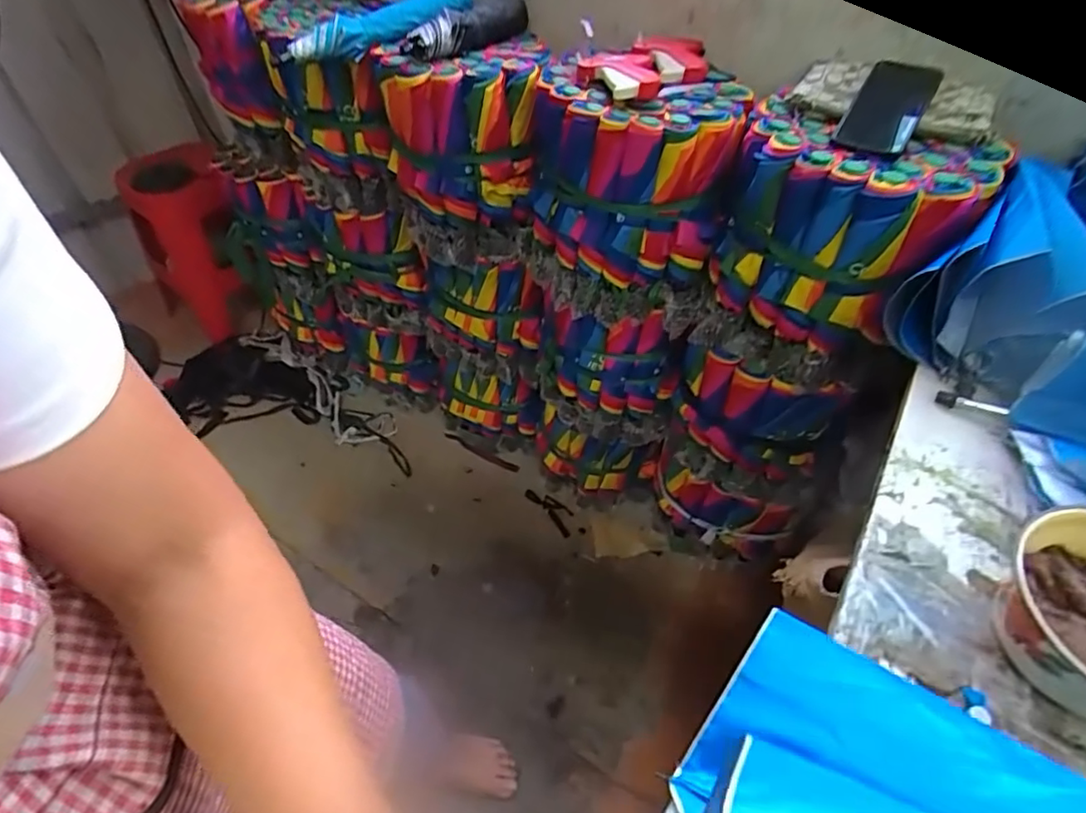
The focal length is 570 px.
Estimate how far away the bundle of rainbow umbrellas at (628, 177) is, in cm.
79.9
